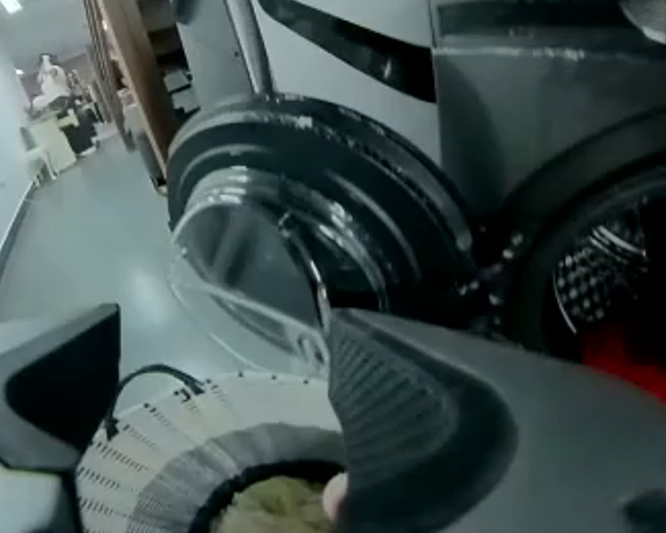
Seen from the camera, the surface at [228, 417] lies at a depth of 43 centimetres.
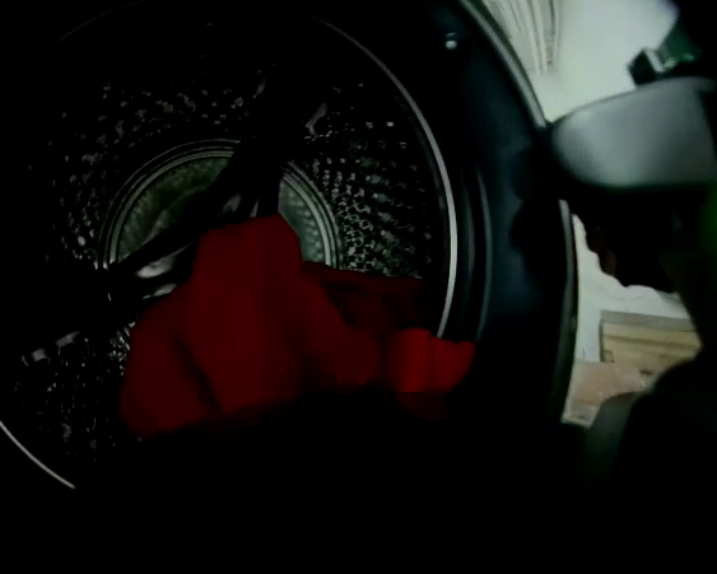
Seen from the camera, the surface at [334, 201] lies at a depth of 42 centimetres.
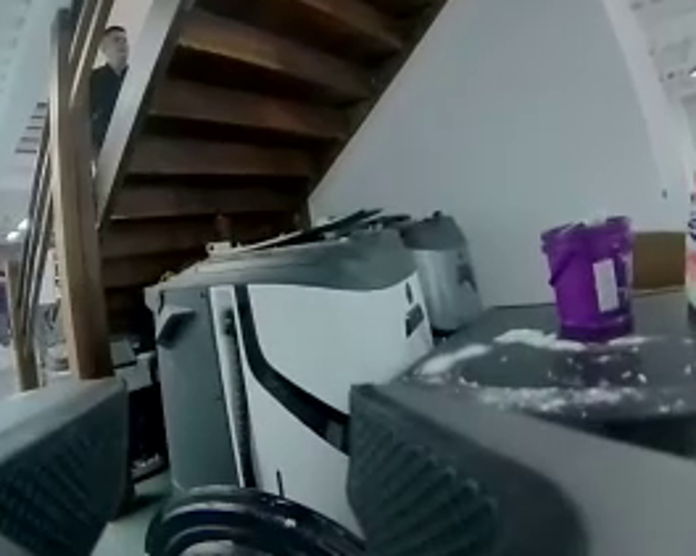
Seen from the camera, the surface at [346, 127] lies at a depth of 204 centimetres.
